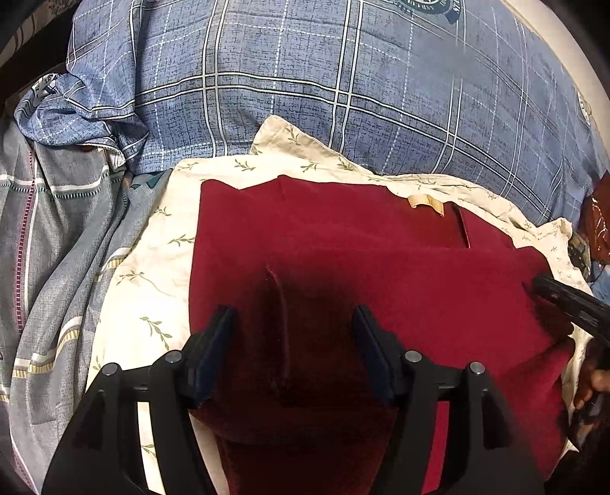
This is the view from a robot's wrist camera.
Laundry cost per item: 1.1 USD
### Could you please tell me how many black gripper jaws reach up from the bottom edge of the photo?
Two gripper jaws

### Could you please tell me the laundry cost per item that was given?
The laundry cost given is 1.1 USD per item.

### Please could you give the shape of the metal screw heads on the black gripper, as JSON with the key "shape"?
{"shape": "round"}

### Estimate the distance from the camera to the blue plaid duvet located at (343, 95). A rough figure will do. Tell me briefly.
Close to 21 cm.

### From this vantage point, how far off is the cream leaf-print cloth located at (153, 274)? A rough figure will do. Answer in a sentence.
It's roughly 14 cm from the lens.

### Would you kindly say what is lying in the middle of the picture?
It is a piece of dark red fabric, which looks like a folded garment.

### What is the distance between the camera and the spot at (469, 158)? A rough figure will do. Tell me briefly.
23 cm.

